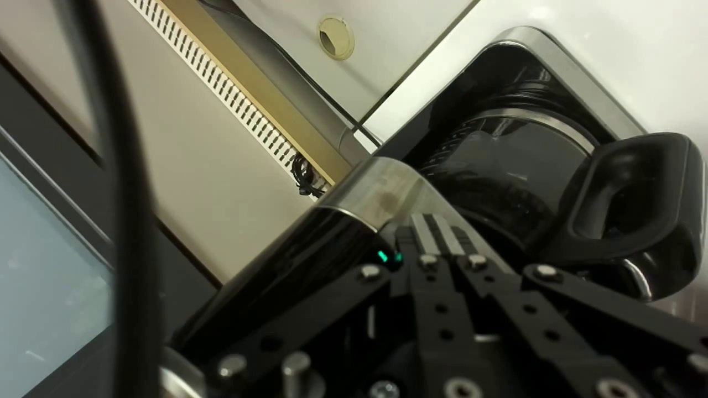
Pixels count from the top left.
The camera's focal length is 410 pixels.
Question: 300 mm: is point x=48, y=131 farther than that from the camera?
Answer: yep

Question: Order point x=469, y=155 and point x=540, y=305 by distance to the camera: which is closest?
Answer: point x=540, y=305

Question: Please report the distance between the lens and point x=347, y=151. Measure in millimeters. Number only.
Answer: 634

Question: Say which is nearer to the lens: point x=566, y=77 or point x=27, y=284.
Answer: point x=566, y=77

Question: From this vantage point, how far off is point x=624, y=49 in millimeters? Number only.
Answer: 305

Question: Estimate the real-world distance between point x=469, y=155 and point x=27, y=284. Measure in millimeters. Number only.
Answer: 669

